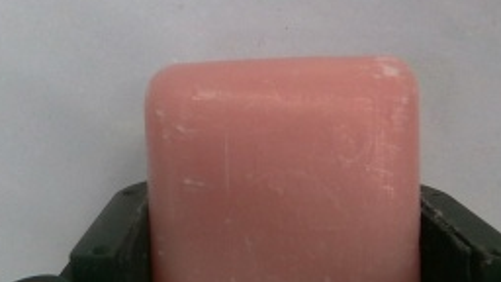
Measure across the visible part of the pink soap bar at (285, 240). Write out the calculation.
Actual size ≈ 4.5 cm
Endpoints: (153, 240), (417, 240)
Size in the image = 417 − 153 = 264 px
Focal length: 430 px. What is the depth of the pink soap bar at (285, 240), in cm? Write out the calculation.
Distance = focal length × actual size ÷ size in the image = 430 × 4.5 ÷ 264 = 7.3 cm
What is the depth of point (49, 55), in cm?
10.5
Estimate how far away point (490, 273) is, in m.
0.07
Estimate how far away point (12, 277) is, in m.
0.11
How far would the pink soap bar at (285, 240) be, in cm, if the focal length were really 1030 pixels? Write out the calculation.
Distance = focal length × actual size ÷ size in the image = 1030 × 4.5 ÷ 264 = 17.6 cm
